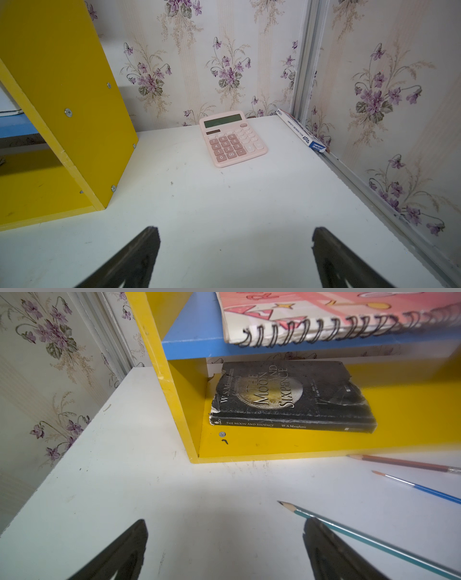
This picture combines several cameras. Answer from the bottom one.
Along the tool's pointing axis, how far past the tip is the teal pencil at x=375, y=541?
29 millimetres along the approach axis.
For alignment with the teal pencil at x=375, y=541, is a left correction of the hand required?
Nope
